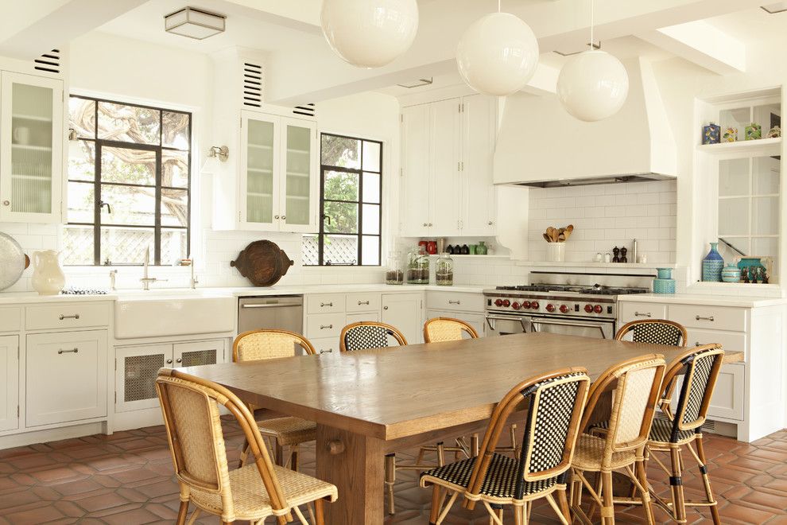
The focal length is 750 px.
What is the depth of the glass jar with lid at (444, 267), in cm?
774.2
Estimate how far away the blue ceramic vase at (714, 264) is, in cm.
621.1
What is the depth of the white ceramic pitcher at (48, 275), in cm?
521.5
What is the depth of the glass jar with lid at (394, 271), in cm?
782.4
